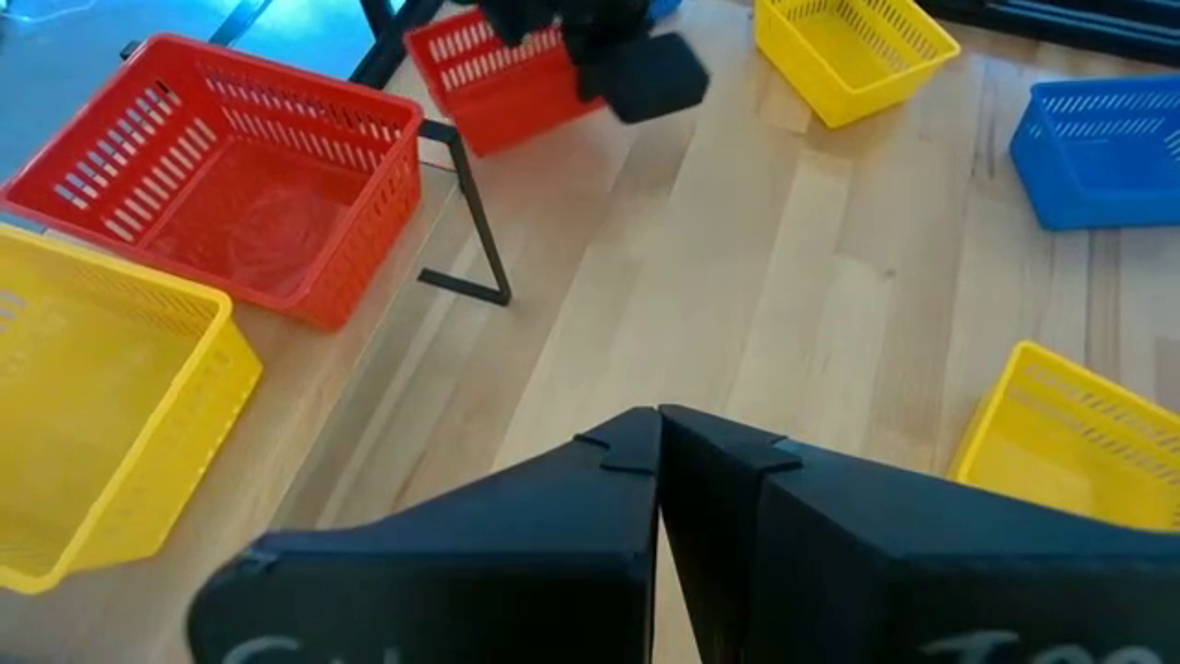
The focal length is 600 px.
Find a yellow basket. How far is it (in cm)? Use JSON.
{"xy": [129, 362], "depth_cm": 27.9}
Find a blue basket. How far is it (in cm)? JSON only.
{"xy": [1096, 141], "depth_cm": 51.5}
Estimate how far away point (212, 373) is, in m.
0.24
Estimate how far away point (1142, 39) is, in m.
0.56
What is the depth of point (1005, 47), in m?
0.58
